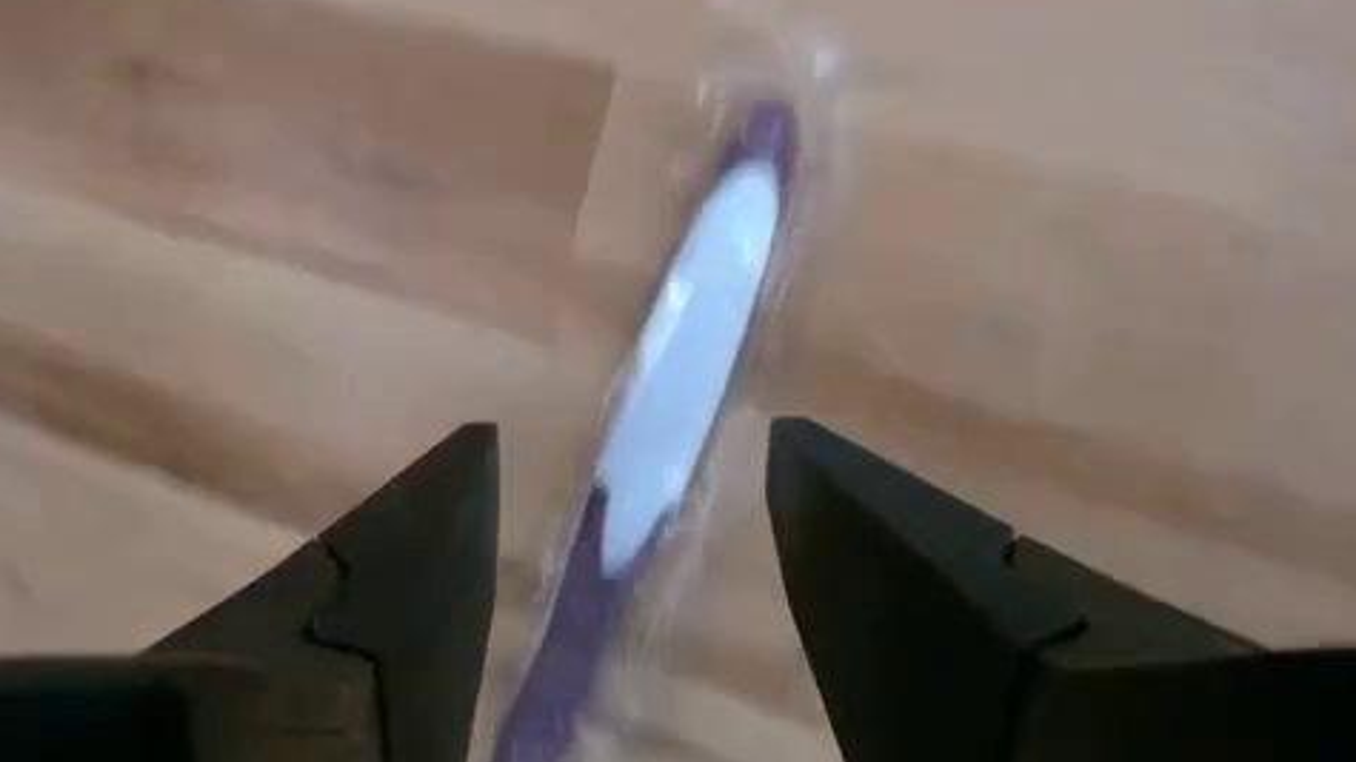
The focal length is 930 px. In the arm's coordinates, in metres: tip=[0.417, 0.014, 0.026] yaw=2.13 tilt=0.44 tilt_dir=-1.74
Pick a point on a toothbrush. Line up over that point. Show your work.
Toothbrush: pixel (697, 323)
Where the gripper would land: (694, 408)
Offset right in the image ≈ 0.000 m
Offset up in the image ≈ 0.013 m
Image right, in the arm's axes = (cos(yaw), sin(yaw)) = (cos(2.13), sin(2.13)) = (-0.531, 0.848)
Image up, in the arm's axes = (-sin(yaw), cos(yaw)) = (-0.848, -0.531)
Move = offset right · image right + offset up · image up = 0.000 · (-0.531, 0.848) + 0.013 · (-0.848, -0.531) = (-0.011, -0.007) m
Goal = tip + move = (0.417, 0.014) + (-0.011, -0.007) = (0.406, 0.007) m
Length of the move = √((-0.011)² + (-0.007)²) = 0.013 m
Lined up before the move (within 0.02 m)? 0.013 < 0.02, so yes
